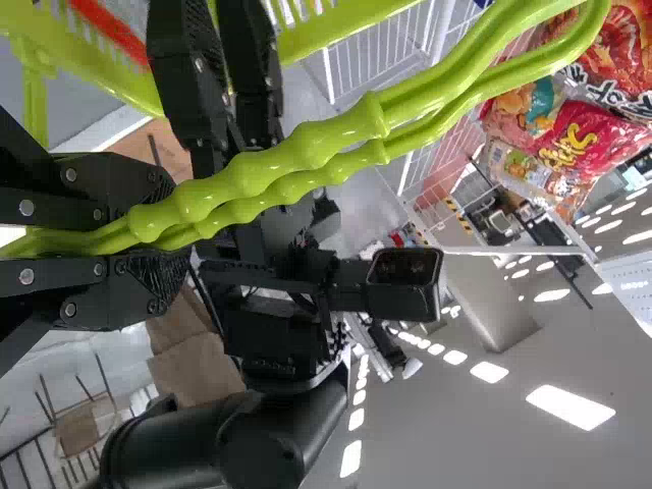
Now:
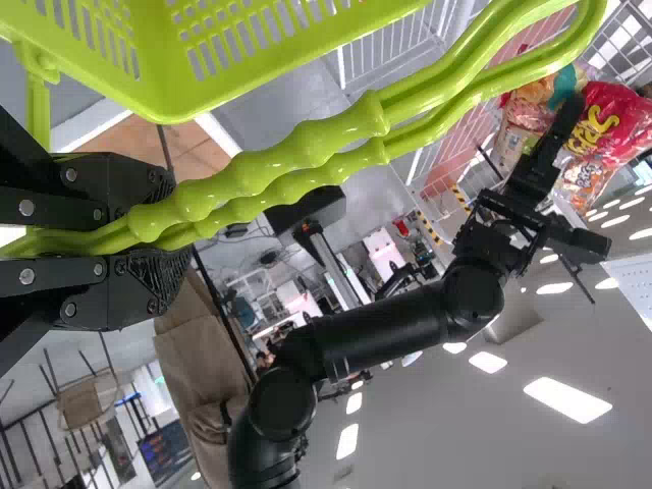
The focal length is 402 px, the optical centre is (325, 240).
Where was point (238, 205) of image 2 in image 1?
[237, 206]
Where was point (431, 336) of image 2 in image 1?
moved
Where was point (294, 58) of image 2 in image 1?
moved
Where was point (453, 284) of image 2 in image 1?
moved
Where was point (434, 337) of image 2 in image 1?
moved
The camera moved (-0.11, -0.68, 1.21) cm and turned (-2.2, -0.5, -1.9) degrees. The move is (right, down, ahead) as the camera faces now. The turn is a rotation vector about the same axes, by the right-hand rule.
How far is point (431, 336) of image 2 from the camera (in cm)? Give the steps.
Same point in image 1: it moved, so can't triangulate
Depth by eye ≈ 49.3 cm
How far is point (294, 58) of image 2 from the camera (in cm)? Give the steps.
Same point in image 1: it moved, so can't triangulate
Depth by eye ≈ 31.7 cm
